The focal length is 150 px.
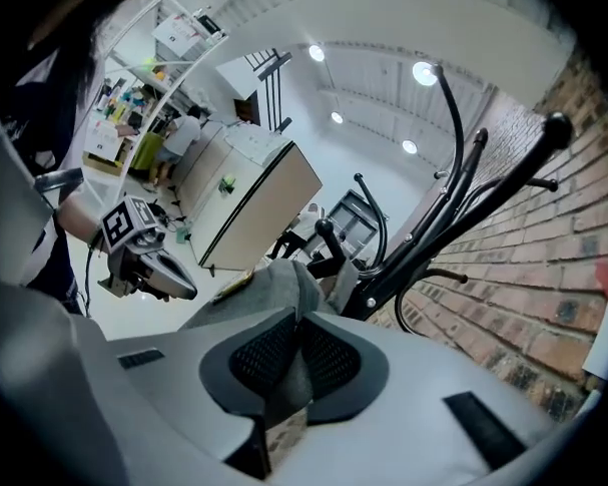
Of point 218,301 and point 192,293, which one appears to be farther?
point 192,293

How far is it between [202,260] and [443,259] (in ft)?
7.203

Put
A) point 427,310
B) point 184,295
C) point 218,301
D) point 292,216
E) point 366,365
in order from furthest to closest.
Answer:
point 292,216, point 427,310, point 184,295, point 218,301, point 366,365

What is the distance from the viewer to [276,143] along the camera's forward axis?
134.8cm

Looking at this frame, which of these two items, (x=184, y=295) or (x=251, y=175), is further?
(x=251, y=175)

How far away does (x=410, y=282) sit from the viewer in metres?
0.179

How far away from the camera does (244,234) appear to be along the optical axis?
1.781 m

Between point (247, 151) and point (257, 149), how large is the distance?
15.0cm

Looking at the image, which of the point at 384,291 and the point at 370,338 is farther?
the point at 384,291

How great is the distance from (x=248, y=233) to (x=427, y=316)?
1.825 m

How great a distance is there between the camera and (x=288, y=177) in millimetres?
1585

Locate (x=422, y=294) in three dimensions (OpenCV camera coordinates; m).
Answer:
(0.528, 0.235, 0.560)

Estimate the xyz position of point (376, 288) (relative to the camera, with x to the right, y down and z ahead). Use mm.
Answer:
(99, 63, 193)

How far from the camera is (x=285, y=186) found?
65.14 inches

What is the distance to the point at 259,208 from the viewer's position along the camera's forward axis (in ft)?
5.408

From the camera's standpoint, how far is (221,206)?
1572mm

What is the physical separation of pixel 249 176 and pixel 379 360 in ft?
5.524

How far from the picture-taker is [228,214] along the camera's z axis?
4.969 feet

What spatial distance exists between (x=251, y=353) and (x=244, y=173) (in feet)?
5.674

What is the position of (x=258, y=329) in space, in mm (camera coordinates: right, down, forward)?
(-25, 48, 77)

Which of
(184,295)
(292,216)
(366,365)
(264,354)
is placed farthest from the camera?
(292,216)

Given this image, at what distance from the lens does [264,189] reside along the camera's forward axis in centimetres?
150.2
